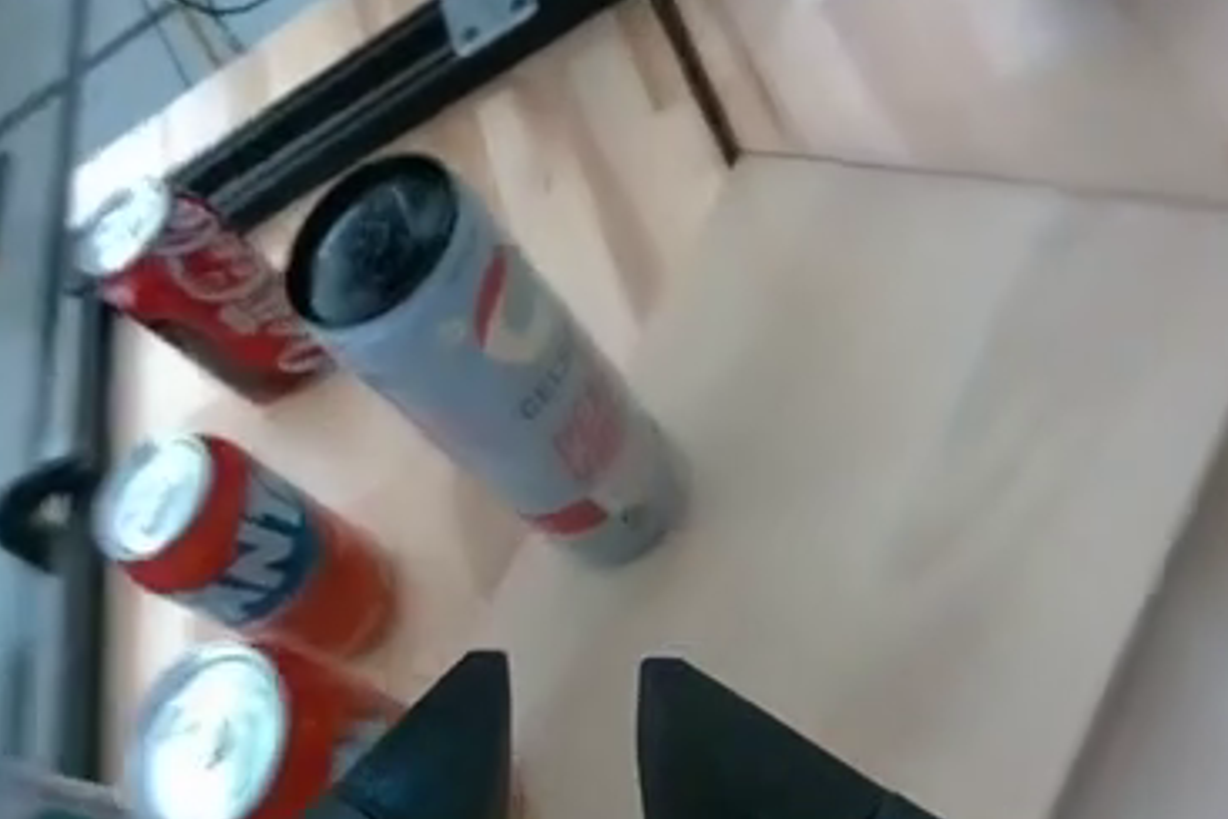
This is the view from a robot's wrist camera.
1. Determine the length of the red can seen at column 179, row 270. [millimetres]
132 mm
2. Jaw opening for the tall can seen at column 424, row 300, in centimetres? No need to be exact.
5 cm
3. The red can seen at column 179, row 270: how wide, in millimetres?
59 mm
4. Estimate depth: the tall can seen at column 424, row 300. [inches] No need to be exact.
11 in
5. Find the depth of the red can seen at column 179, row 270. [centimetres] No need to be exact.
50 cm
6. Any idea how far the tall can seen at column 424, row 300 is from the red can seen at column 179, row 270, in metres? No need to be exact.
0.27 m
